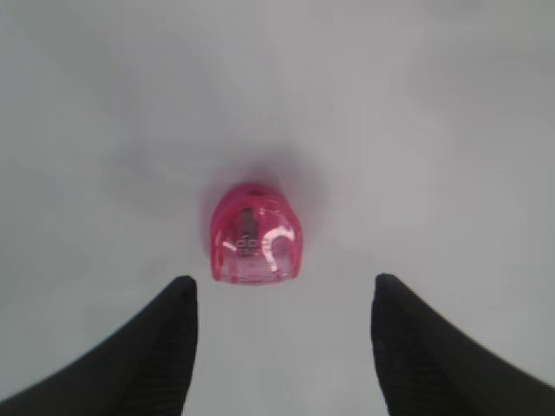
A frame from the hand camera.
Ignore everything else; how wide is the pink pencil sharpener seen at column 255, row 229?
~3.5 centimeters.
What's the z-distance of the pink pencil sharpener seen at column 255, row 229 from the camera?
~16.3 centimeters.
